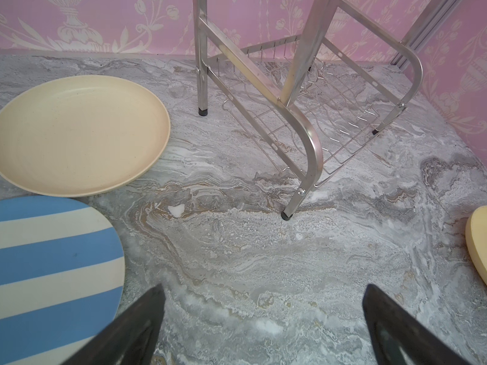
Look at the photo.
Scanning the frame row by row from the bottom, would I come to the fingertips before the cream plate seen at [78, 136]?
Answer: Yes.
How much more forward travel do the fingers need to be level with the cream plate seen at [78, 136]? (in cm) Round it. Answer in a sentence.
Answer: To be level with the cream plate seen at [78, 136], the gripper must still advance 23 cm.
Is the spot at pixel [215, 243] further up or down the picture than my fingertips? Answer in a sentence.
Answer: In the picture, the spot at pixel [215, 243] appears further up.
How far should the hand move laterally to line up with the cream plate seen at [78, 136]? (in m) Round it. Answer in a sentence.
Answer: The left/right gap between the gripper fingers and the cream plate seen at [78, 136] measures 0.26 m left.
